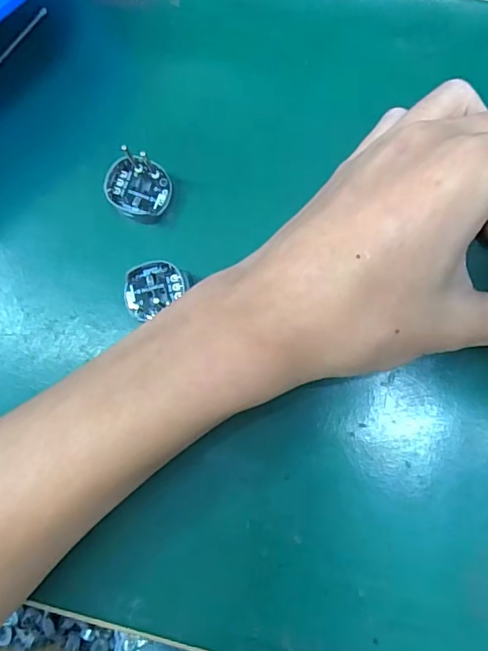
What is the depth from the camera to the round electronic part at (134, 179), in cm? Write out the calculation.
Edge pixels: (108, 170), (170, 203)
Real size across the line of sight ~ 3.1 cm
Size in pixels = sqrt((170 - 108)**2 + (203 - 170)**2) = 70 px
Focal length ~ 500 px
Distance = focal length * real size / size in pixels = 500 * 3.1 / 70 = 22.1 cm
